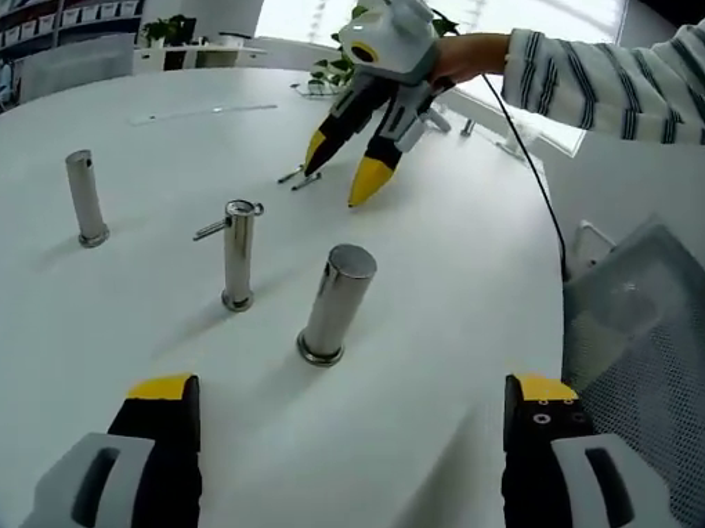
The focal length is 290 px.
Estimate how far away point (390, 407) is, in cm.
13.6
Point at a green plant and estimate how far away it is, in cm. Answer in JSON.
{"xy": [332, 73], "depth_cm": 67.8}
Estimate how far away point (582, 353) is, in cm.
20.4
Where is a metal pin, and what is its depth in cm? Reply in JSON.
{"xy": [350, 267], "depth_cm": 11.1}
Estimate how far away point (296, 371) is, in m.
0.138
